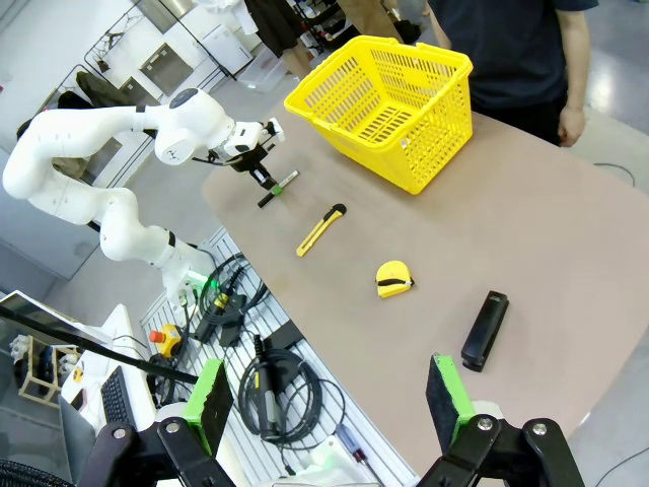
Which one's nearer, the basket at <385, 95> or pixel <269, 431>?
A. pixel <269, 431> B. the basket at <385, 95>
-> A
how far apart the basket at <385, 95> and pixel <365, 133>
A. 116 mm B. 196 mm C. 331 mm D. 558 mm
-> A
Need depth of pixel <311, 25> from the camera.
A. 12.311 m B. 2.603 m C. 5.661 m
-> B
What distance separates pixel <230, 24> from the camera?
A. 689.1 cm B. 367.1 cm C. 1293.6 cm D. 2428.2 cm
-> B
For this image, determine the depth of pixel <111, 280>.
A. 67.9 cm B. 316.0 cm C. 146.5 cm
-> B
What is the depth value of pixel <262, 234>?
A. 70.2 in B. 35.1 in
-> B
